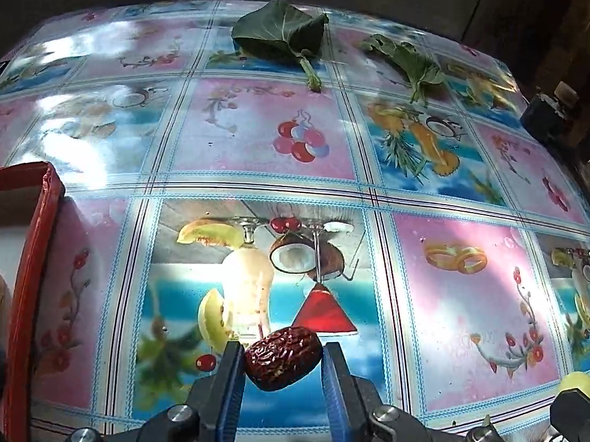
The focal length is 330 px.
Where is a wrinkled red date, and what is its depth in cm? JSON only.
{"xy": [288, 354], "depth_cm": 11.2}
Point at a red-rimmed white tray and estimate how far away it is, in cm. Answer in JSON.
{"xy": [8, 204], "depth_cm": 16.5}
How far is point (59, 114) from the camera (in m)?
0.224
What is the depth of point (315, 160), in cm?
22.0
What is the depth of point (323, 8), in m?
0.364
